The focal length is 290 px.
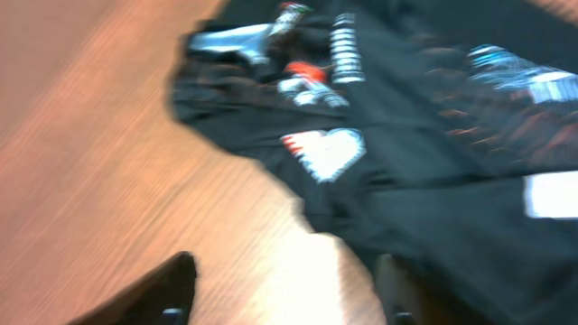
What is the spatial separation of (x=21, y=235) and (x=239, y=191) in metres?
0.267

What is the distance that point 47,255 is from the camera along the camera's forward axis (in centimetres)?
30.4

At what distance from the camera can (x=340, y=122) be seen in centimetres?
21.7

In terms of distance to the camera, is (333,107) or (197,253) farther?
(197,253)

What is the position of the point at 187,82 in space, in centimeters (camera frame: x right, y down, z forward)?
(-9.6, -7.7, 28.5)

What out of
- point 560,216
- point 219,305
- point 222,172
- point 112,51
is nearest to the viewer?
point 560,216

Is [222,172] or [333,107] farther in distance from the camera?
[222,172]

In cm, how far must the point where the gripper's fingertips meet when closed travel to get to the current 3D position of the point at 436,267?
12.9

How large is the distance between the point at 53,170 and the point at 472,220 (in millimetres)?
409

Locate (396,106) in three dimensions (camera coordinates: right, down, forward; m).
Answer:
(0.071, -0.036, 0.189)

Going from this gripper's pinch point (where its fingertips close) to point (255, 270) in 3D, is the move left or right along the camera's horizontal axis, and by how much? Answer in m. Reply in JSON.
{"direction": "left", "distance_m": 0.025}

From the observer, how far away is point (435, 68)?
0.192 meters

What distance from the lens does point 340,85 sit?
0.204 meters

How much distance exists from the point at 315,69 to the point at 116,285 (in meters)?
0.263

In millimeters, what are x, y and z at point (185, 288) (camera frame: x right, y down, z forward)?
(-30, 38, 86)

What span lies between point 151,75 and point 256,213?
0.653ft

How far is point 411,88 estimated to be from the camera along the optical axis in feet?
0.615

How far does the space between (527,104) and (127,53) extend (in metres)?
0.381

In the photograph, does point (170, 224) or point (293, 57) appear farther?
point (170, 224)

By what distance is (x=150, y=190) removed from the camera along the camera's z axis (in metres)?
0.284

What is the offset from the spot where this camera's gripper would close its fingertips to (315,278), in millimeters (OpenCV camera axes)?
(22, 54, 126)

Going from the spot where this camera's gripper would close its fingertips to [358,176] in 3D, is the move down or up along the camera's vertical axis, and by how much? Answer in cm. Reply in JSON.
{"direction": "up", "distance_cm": 2.4}

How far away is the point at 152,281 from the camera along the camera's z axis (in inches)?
2.76

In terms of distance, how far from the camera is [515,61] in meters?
0.181

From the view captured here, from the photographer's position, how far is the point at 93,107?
335 mm

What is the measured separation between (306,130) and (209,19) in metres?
0.182

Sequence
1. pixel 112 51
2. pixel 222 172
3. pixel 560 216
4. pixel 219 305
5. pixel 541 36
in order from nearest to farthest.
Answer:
pixel 560 216 < pixel 541 36 < pixel 219 305 < pixel 222 172 < pixel 112 51
